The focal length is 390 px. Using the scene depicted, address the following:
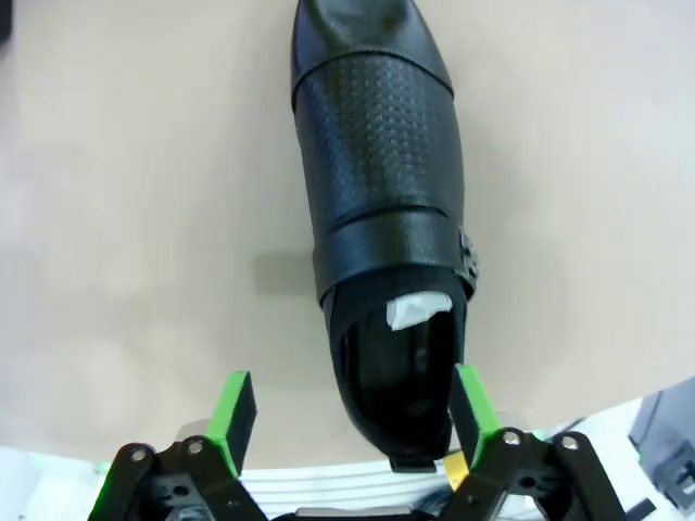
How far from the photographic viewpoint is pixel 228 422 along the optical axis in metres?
0.107

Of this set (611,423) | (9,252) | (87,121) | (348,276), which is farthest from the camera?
(611,423)

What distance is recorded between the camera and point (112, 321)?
0.845ft

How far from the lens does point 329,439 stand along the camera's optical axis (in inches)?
12.01

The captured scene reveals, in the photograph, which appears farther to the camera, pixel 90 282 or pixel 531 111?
pixel 90 282

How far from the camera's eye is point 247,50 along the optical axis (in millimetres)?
195

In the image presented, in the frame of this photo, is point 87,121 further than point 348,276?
Yes

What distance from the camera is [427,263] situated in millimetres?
152

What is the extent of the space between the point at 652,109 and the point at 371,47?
0.218 meters

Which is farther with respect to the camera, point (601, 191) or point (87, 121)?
point (601, 191)

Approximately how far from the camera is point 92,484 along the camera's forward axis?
0.460m

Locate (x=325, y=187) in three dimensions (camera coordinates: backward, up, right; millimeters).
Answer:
(-170, 36, -10)

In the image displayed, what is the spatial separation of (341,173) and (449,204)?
0.048 metres

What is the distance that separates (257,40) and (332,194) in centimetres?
11.0

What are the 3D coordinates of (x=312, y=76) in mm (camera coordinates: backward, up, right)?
(-170, 91, -17)

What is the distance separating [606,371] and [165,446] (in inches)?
16.01

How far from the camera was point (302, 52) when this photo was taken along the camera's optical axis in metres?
0.173

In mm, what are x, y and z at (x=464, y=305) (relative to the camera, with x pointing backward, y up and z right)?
(-162, -15, 50)

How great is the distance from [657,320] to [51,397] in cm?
57.2

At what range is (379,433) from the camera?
180mm

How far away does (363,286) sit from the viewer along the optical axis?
0.156 m

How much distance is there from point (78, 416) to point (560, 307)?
1.419 feet

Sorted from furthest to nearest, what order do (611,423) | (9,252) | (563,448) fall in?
(611,423), (9,252), (563,448)
